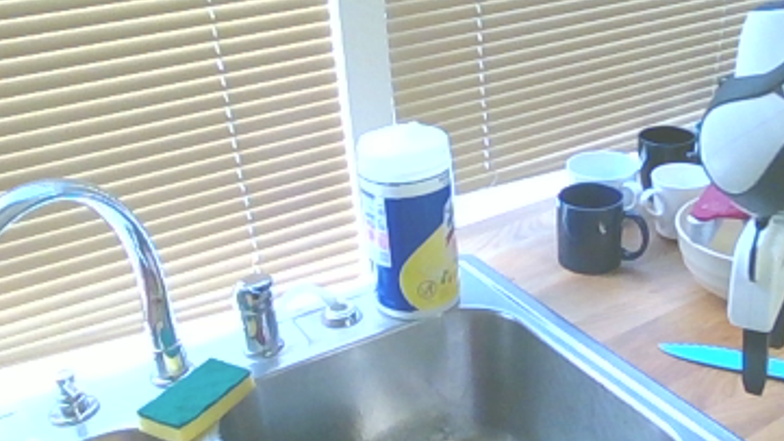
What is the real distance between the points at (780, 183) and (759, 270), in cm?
13.6
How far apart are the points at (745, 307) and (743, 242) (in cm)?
5.4
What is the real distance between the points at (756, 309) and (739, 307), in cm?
1.4
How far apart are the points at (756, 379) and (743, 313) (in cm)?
10.9
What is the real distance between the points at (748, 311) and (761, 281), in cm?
3.0
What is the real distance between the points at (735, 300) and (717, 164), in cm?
15.4
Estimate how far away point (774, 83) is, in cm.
55.8
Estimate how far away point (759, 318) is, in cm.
69.8
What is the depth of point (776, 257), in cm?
68.4
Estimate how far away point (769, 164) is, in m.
0.570
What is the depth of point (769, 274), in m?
0.685
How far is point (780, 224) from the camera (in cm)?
71.6
